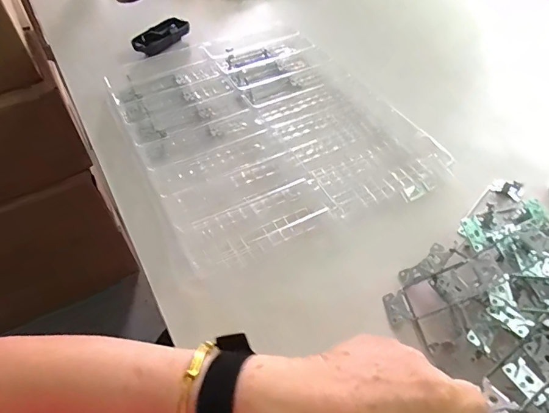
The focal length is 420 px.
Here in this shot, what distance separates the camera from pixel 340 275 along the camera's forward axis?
438mm

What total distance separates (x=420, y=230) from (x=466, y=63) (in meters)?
0.442

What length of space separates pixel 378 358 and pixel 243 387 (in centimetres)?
8.3

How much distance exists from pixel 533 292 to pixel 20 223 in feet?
3.437

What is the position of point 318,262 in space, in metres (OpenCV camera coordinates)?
(0.047, 0.060, 0.449)

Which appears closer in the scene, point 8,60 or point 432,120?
point 432,120

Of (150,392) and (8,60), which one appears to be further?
(8,60)

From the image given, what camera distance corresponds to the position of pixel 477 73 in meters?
0.737

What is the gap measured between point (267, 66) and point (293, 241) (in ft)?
1.094

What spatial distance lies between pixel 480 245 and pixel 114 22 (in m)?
0.815

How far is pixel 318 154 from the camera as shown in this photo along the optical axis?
0.554 metres

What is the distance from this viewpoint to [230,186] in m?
0.515

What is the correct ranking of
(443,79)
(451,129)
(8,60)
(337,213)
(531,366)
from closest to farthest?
1. (531,366)
2. (337,213)
3. (451,129)
4. (443,79)
5. (8,60)

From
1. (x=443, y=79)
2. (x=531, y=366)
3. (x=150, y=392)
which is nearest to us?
(x=150, y=392)

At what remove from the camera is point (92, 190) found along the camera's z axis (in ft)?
3.398

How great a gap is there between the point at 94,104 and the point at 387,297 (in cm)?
53.8

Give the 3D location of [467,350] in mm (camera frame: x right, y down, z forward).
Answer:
(171, 128, 374)

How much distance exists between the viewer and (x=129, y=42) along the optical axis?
28.92 inches

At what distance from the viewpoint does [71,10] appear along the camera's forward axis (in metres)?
0.816

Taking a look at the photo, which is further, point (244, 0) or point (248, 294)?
point (244, 0)

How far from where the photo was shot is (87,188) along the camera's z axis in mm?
1025

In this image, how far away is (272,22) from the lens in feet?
2.588

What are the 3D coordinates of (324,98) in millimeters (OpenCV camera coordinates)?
(74, -159, 622)
